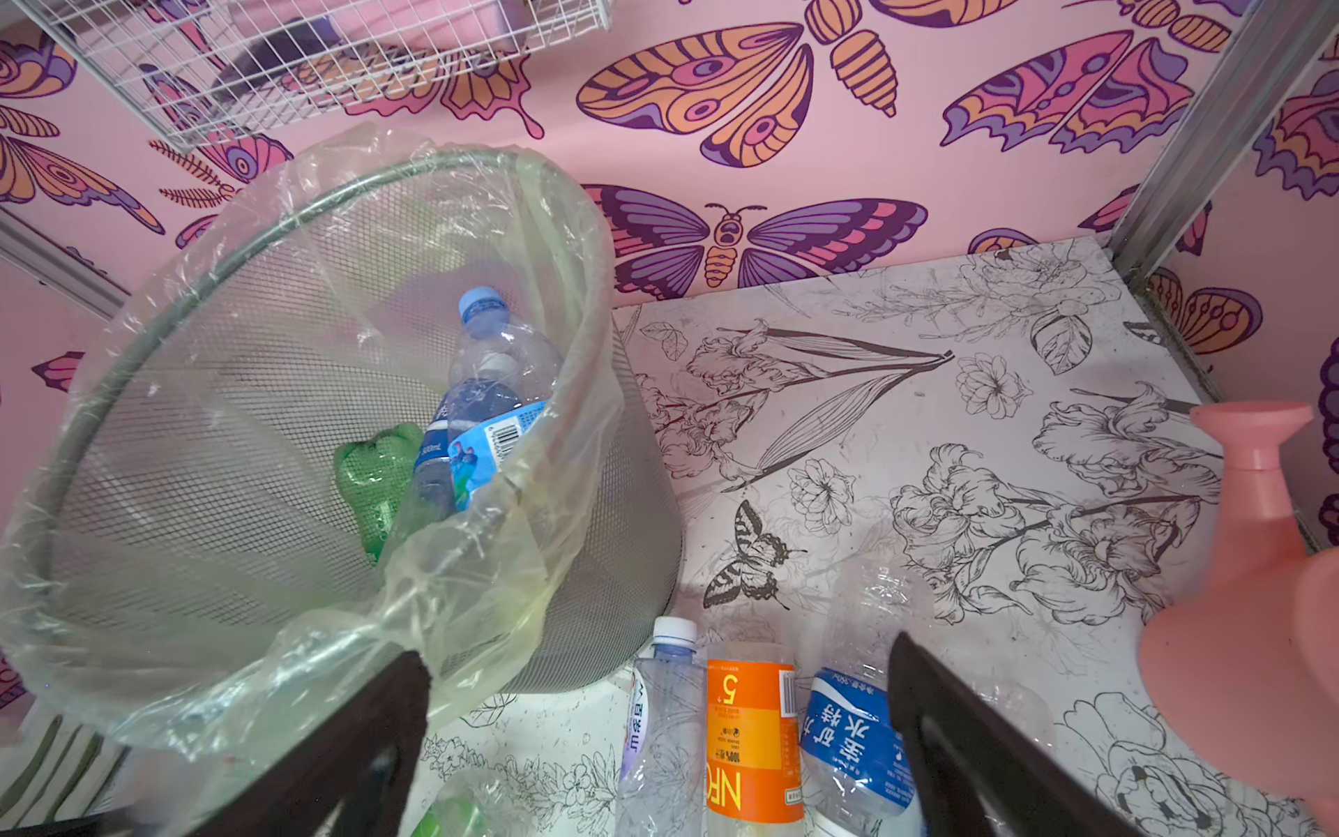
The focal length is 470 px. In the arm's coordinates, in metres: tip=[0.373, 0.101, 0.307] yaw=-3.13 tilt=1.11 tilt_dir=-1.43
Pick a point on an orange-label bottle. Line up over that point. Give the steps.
Orange-label bottle: pixel (750, 690)
Going straight down, the gripper lands at: (764, 745)
Error right in the image ≈ -0.004 m
Error up in the image ≈ 0.026 m
Image right, in the arm's axes = (cos(yaw), sin(yaw)) = (cos(-3.13), sin(-3.13)) = (-1.000, -0.012)
Image up, in the arm's axes = (-sin(yaw), cos(yaw)) = (0.012, -1.000)
Move = error right × image right + error up × image up = -0.004 × (-1.000, -0.012) + 0.026 × (0.012, -1.000) = (0.004, -0.026) m
Goal = tip + move = (0.373, 0.101) + (0.004, -0.026) = (0.377, 0.075) m
Distance to move = √(0.004² + (-0.026)²) = 0.026 m
Lined up before moving (within 0.02 m)? 0.026 ≥ 0.02, so no
